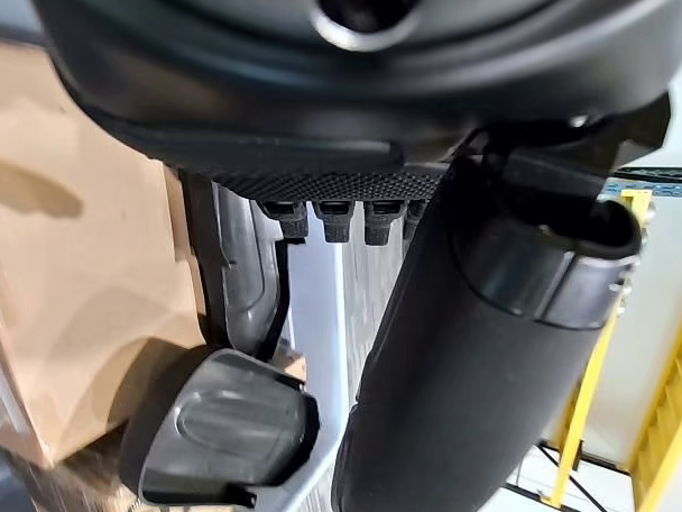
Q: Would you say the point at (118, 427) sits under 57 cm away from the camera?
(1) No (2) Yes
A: (2)
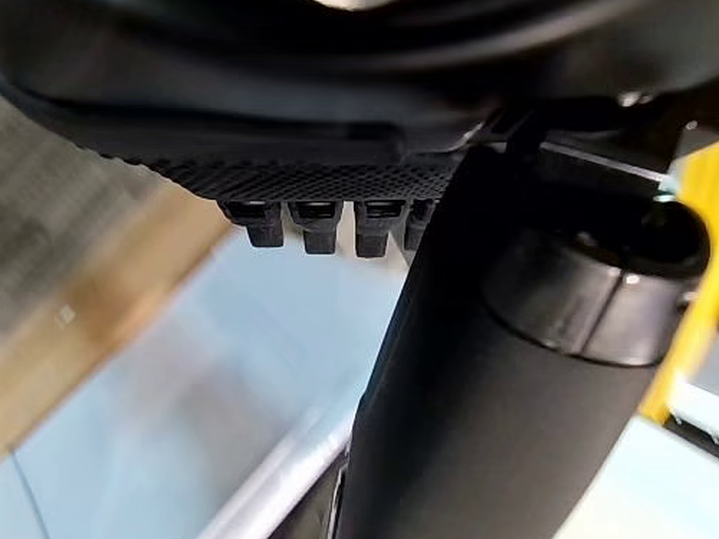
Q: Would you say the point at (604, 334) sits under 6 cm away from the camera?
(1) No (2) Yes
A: (2)
